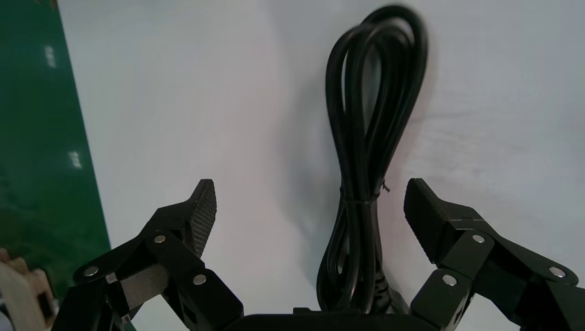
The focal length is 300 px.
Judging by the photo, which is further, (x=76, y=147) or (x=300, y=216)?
(x=76, y=147)

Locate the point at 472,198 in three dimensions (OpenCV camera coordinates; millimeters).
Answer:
(104, 17, 173)

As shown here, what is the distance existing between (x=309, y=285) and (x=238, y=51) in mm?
189

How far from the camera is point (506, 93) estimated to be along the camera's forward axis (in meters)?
0.151

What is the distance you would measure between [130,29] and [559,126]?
0.969ft

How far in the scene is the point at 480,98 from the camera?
0.157 meters

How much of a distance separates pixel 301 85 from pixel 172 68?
0.363 ft

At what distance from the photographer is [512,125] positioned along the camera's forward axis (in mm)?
154

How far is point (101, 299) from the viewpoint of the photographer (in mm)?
82

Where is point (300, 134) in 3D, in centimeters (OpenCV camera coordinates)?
(0.5, -2.4, 20.7)

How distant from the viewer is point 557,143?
0.488 ft

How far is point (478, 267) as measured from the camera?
9.0cm

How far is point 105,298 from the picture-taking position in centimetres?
8.4

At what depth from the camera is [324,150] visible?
0.203 metres

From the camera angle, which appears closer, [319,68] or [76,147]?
[319,68]

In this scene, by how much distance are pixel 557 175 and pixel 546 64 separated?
5.6 centimetres

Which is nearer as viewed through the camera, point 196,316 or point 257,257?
point 196,316

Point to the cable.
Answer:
[365, 137]
